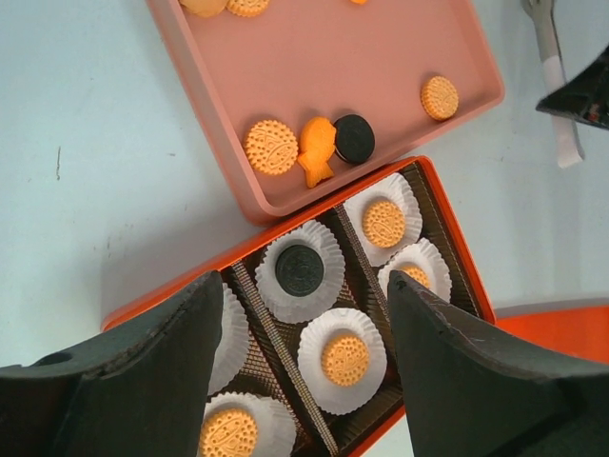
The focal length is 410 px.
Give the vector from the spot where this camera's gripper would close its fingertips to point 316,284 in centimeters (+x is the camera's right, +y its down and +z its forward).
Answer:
(1.1, 3.3, 22.9)

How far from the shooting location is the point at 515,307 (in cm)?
51.8

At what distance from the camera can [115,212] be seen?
0.323m

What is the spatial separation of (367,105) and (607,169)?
0.467 meters

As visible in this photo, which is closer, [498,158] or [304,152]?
[304,152]

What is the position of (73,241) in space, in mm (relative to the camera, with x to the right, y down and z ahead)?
(-174, 10, 309)

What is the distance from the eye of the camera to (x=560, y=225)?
1.871 feet

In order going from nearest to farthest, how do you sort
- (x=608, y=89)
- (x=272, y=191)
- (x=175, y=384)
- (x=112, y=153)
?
1. (x=175, y=384)
2. (x=112, y=153)
3. (x=272, y=191)
4. (x=608, y=89)

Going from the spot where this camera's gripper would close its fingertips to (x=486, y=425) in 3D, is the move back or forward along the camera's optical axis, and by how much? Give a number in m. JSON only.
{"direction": "back", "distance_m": 0.084}

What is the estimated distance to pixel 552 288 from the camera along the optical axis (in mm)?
553

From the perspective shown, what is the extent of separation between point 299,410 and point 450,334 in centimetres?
29.8

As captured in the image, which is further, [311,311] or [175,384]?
[311,311]

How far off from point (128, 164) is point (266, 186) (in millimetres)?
113

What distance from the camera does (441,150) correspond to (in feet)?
1.573

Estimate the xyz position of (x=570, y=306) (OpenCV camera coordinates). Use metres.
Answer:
(0.375, 0.109, 0.568)

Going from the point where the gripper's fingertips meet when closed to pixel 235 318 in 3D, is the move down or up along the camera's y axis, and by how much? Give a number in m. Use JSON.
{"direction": "down", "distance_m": 0.056}

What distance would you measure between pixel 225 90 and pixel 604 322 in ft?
2.047

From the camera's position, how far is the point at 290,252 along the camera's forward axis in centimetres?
36.9

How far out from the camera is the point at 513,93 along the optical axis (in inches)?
21.36

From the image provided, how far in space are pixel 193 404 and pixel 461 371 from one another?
0.233 feet

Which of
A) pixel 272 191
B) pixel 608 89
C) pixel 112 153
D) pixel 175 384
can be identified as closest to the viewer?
pixel 175 384

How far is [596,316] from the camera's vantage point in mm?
588

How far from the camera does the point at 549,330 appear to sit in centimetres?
54.2

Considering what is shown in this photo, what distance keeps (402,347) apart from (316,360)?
10.70 inches

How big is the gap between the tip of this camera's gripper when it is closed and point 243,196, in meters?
0.215

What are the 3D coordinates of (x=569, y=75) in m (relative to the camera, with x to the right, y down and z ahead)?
(0.394, -0.227, 0.600)
